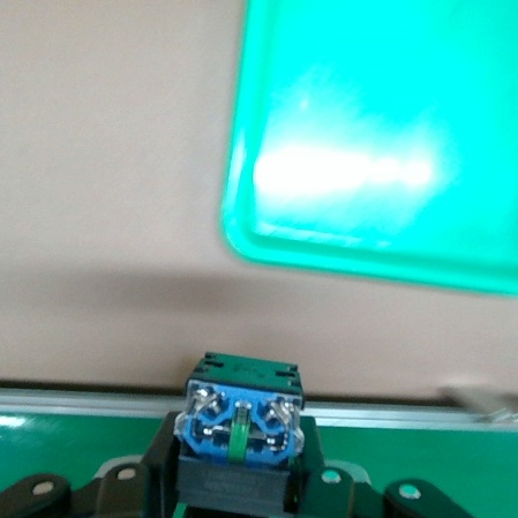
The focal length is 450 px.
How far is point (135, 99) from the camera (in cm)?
30.8
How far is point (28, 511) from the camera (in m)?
0.10
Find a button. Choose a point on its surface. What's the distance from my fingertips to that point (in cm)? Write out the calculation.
Where the fingertips would meet: pixel (243, 441), depth ≈ 16.4 cm
Button: pixel (240, 433), depth ≈ 12.6 cm
Ahead = object depth - fingertip depth = 12.6 - 16.4 = -3.8 cm
Right of the fingertips ≈ 0.2 cm
Down from the fingertips ≈ -1.6 cm
Straight-line distance = sqrt(ahead^2 + right^2 + down^2) = sqrt((-3.8)^2 + 0.2^2 + (-1.6)^2) = 4.1 cm
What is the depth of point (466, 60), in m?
0.32
